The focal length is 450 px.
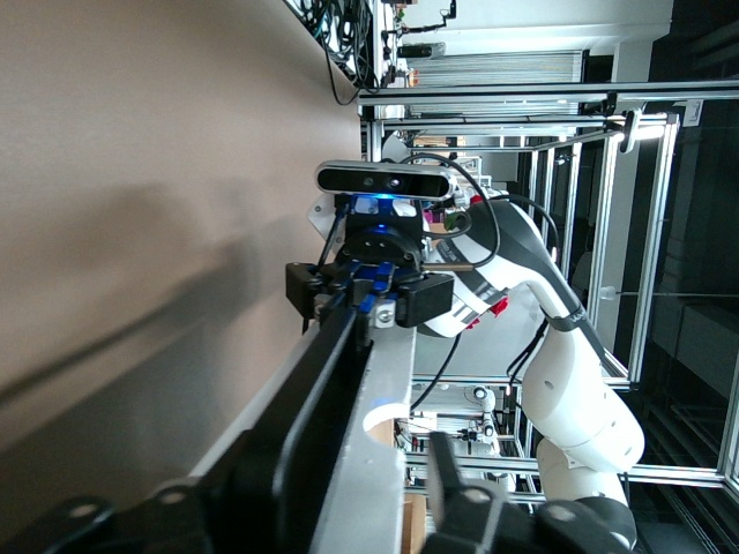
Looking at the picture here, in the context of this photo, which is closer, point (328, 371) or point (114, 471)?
point (328, 371)

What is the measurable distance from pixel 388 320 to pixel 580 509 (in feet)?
0.541

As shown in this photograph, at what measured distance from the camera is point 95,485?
279 mm

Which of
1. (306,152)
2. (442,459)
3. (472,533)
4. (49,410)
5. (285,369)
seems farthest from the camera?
(306,152)

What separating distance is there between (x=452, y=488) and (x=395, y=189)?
248mm

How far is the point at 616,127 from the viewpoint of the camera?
1217mm

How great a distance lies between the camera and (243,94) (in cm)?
48.8

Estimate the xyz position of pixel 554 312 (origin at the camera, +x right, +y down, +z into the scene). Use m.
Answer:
(0.233, 0.039, 0.573)

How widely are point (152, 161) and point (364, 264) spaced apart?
6.96 inches

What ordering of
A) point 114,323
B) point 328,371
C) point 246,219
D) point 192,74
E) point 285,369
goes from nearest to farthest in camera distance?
point 328,371 → point 285,369 → point 114,323 → point 192,74 → point 246,219

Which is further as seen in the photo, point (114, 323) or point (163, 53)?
point (163, 53)

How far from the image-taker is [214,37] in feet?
1.376

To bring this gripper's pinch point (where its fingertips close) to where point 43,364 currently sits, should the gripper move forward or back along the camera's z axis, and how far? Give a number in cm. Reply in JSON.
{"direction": "forward", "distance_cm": 7.5}

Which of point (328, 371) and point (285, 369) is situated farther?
point (285, 369)

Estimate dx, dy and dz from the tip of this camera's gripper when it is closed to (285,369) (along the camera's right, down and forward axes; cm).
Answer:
(-2.7, -2.4, 2.8)

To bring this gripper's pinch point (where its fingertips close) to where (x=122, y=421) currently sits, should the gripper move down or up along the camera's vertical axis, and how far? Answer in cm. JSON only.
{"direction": "down", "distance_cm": 3.4}

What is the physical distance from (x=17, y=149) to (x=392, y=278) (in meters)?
0.215

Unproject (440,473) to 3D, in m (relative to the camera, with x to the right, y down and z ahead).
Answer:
(0.019, 0.054, 0.126)

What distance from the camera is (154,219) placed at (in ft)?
1.103

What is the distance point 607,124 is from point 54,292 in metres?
1.354

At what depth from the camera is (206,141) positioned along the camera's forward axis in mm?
409

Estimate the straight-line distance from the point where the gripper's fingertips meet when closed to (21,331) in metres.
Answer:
0.184

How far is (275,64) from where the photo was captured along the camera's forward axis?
0.587m

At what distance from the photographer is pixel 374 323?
10.30 inches

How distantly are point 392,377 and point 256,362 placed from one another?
37.2 centimetres

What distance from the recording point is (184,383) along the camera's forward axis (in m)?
0.383

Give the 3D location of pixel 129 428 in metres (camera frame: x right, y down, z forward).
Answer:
(-0.171, 0.103, 0.312)
